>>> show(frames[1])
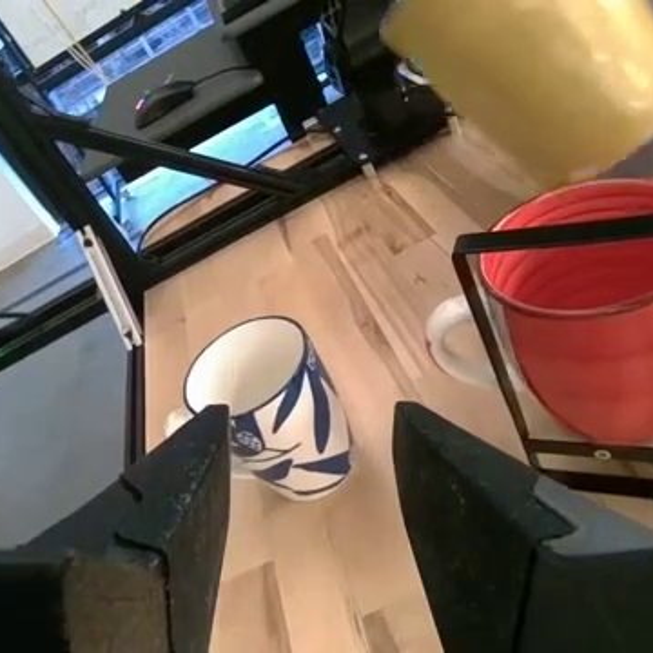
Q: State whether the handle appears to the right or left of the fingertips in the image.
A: right
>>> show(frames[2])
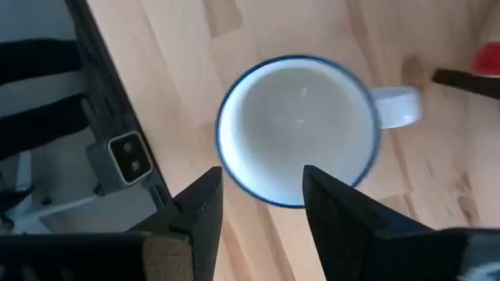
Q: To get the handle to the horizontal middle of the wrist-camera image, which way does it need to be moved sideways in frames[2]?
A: left
